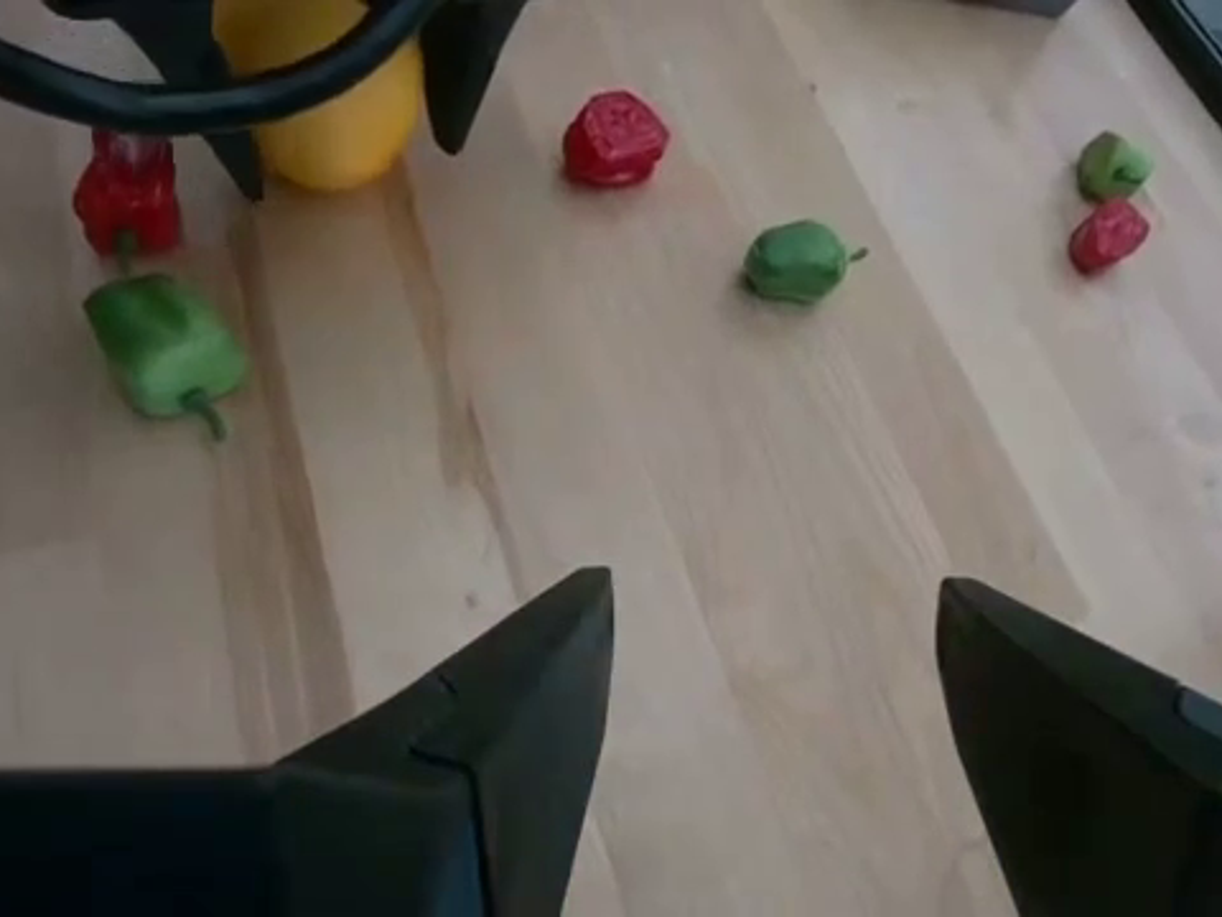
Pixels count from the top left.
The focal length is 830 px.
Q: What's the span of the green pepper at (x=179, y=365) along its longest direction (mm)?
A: 44 mm
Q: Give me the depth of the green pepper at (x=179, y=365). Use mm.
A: 199 mm
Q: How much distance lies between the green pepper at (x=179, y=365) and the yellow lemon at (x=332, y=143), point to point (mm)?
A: 81 mm
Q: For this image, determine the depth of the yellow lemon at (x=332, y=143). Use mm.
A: 238 mm
